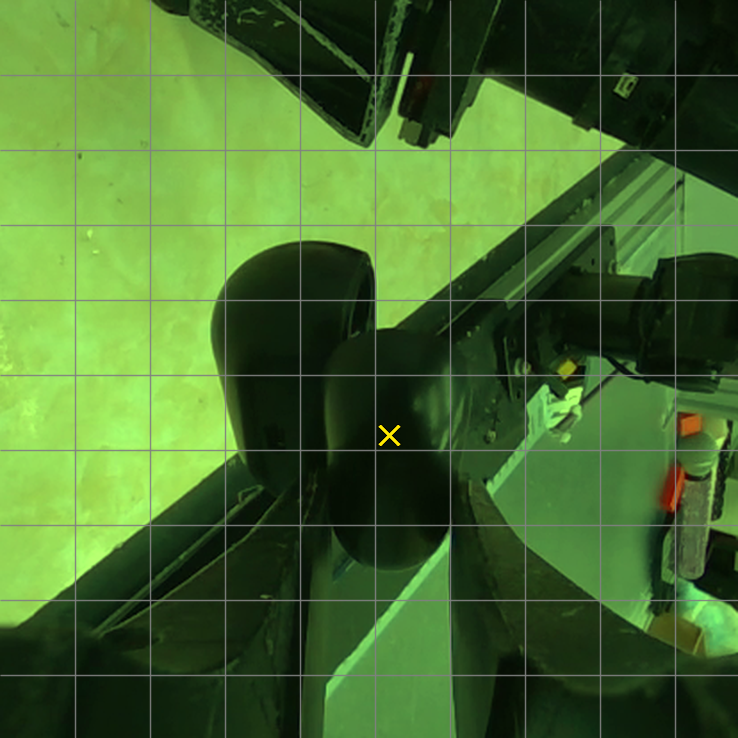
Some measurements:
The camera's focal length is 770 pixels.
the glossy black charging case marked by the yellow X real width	2 cm
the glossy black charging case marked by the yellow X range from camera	11 cm
